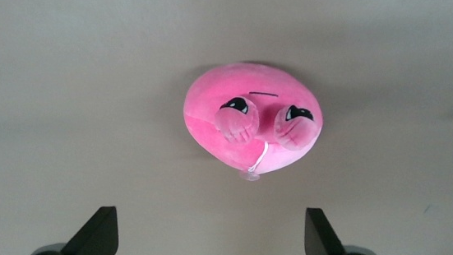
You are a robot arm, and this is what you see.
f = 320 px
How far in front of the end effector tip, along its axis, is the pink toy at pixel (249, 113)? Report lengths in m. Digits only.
0.175
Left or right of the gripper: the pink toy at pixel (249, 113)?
right
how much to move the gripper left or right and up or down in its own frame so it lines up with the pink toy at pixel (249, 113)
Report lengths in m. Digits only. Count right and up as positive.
[0.029, 0.040]
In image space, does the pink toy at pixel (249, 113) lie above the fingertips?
yes
